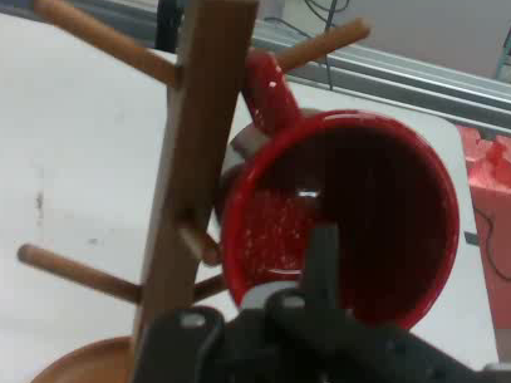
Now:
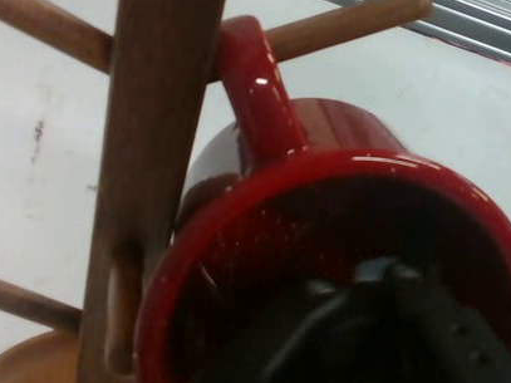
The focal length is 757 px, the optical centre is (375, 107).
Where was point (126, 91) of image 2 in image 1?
[192, 98]
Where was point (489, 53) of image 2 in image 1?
[405, 110]
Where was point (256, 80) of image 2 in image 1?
[270, 84]
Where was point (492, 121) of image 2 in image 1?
hidden
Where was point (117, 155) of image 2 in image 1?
[183, 144]
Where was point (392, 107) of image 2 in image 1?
hidden
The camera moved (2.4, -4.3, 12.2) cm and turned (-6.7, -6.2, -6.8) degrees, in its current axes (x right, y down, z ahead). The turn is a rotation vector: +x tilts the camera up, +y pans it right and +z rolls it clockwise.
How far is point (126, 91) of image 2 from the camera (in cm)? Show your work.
Match in image 1: (192, 98)
Lens distortion: small
With the camera's turn undone = (192, 98) rotated by (6.7, 6.2, 6.8) degrees = (283, -7)
Parallax in x = 283 − 126 = 157 px
Pixels from centre = 283 − 375 = -92 px
Depth = (focal length × move right − pixels from centre × move ahead) / parallax = (757 × 2.4 − (-92) × 12.2) / 157 = (1816.8 − (-1122.4)) / 157 = 2939.2 / 157 = 18.7 cm
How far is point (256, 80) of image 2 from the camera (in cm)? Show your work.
Match in image 1: (270, 84)
Lens distortion: small
With the camera's turn undone = (270, 84) rotated by (6.7, 6.2, 6.8) degrees = (360, -12)
Parallax in x = 360 − 256 = 104 px
Pixels from centre = 360 − 375 = -15 px
Depth = (focal length × move right − pixels from centre × move ahead) / parallax = (757 × 2.4 − (-15) × 12.2) / 104 = (1816.8 − (-183)) / 104 = 1999.8 / 104 = 19.2 cm
